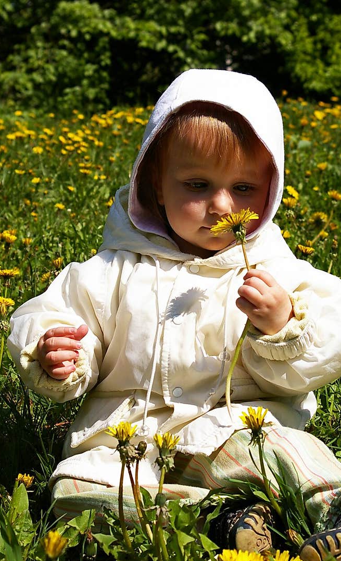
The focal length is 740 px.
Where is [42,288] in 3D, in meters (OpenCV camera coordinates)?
(-0.45, 0.03, 2.64)

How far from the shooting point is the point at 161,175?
2.06m

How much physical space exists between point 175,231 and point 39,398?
67 centimetres

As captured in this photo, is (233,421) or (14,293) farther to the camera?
(14,293)

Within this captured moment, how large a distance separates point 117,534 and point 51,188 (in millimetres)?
2549

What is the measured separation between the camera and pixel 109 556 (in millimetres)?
1617

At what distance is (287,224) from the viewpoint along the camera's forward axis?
3.10 m

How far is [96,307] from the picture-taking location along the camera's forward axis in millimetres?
1903

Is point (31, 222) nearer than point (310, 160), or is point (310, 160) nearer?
point (31, 222)

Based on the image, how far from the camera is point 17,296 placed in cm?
266

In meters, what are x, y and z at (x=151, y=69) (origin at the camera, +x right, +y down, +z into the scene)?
(-0.27, -3.06, 10.87)

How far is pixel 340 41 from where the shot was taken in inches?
440

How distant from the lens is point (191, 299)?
1.87 metres

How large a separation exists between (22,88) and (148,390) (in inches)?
344

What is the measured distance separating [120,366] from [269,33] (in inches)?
375

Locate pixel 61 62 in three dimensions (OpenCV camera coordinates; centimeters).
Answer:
(-147, -292, 1011)

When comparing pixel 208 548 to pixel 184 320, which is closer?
pixel 208 548

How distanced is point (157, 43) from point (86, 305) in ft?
28.8

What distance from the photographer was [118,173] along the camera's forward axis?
4.03 metres

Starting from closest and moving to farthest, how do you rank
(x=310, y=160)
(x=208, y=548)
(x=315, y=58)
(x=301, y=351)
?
1. (x=208, y=548)
2. (x=301, y=351)
3. (x=310, y=160)
4. (x=315, y=58)

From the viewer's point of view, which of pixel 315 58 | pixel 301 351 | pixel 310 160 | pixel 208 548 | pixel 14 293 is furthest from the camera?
pixel 315 58

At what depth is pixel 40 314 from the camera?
181cm

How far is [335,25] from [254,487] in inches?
422
